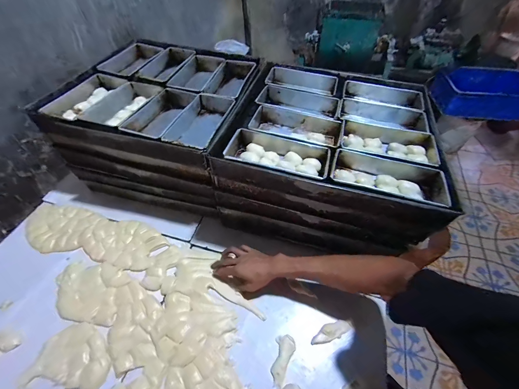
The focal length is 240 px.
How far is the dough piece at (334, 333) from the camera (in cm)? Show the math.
Opposite edges: (312, 338), (353, 327)
True size ≈ 9.1 cm
Apparent size = √((353 - 312)² + (338 - 327)²) = 42 px
Distance = focal length · true size / apparent size = 240 · 9.1 / 42 = 52.0 cm
